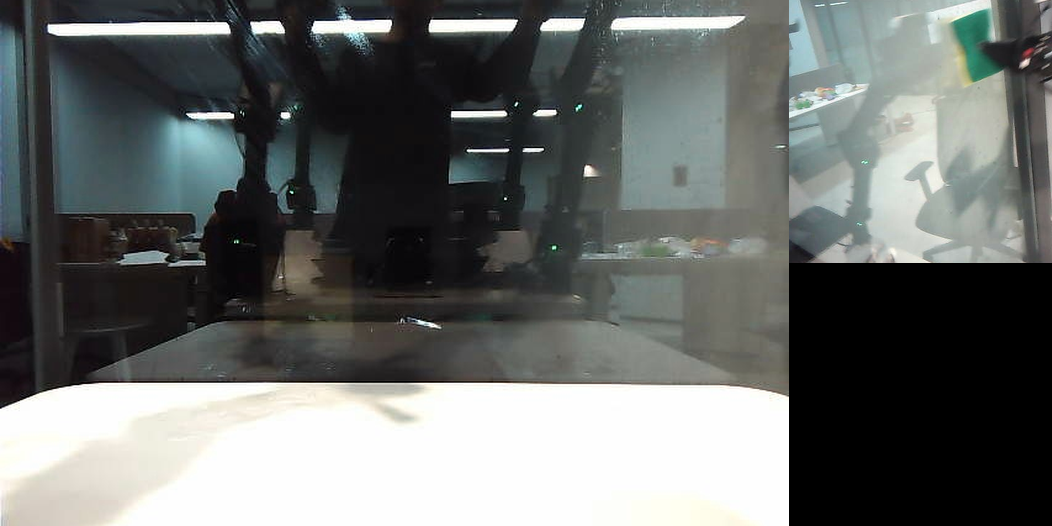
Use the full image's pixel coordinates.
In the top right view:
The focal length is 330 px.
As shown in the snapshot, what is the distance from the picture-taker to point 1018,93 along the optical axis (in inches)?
29.58

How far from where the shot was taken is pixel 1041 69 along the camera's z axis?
469mm

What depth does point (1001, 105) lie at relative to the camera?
0.77 metres

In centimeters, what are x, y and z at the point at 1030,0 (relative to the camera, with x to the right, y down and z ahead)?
(21.8, -26.1, 66.1)

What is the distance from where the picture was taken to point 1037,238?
87.2 centimetres

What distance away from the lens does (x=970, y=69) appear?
19.85 inches

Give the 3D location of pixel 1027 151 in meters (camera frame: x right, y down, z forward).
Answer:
(0.257, 0.048, 0.793)

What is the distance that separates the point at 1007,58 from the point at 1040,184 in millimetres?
425

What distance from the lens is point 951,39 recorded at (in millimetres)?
501

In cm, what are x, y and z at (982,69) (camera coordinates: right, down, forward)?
(9.5, -9.4, 50.1)

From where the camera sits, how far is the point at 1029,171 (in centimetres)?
80.9

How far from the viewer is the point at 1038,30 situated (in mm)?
670

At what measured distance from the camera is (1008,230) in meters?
0.89
